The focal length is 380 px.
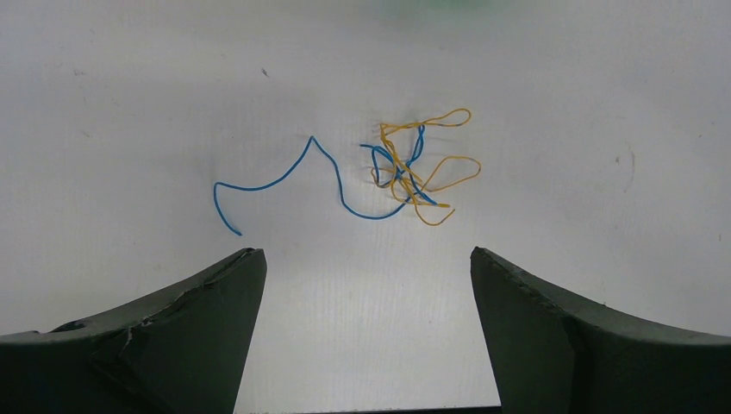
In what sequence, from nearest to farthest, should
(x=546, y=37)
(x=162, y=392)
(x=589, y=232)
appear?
(x=162, y=392) < (x=546, y=37) < (x=589, y=232)

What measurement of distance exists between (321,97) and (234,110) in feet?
0.215

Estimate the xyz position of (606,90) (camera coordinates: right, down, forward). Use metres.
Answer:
(0.207, -0.108, 0.319)

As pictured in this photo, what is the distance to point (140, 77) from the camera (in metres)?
0.267

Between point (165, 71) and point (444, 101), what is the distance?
212 millimetres

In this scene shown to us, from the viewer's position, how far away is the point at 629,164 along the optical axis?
33.2cm

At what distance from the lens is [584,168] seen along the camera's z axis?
32.6 centimetres

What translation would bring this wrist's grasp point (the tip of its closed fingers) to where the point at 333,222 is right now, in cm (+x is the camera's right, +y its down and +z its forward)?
(-2.8, -1.1, 15.2)

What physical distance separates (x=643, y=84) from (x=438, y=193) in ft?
0.693

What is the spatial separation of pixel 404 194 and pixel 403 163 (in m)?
0.025

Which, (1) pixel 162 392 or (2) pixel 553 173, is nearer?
(1) pixel 162 392

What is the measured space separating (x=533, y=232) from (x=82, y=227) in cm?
36.5

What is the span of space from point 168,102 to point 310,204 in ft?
0.423

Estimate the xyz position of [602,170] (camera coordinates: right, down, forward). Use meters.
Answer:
(0.209, -0.039, 0.329)

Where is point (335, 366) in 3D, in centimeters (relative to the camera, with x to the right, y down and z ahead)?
(-2.9, 13.1, 32.0)

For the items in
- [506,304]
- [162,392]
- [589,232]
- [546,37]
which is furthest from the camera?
[589,232]

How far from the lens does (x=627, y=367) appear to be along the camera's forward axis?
58 millimetres

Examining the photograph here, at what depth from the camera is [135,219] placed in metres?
0.281

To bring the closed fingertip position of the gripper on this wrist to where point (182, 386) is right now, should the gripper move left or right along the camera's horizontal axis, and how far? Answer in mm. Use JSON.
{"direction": "left", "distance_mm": 42}

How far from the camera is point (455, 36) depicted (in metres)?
0.295

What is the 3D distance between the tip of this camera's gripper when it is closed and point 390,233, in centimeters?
16.1

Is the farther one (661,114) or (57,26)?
(661,114)

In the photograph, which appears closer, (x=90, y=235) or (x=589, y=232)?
(x=90, y=235)

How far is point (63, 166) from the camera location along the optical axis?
0.269 metres

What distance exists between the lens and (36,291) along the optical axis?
11.00 inches

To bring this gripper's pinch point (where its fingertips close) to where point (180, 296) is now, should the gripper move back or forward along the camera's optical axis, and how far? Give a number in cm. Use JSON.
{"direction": "back", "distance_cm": 5.7}

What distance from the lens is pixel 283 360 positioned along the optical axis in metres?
0.313
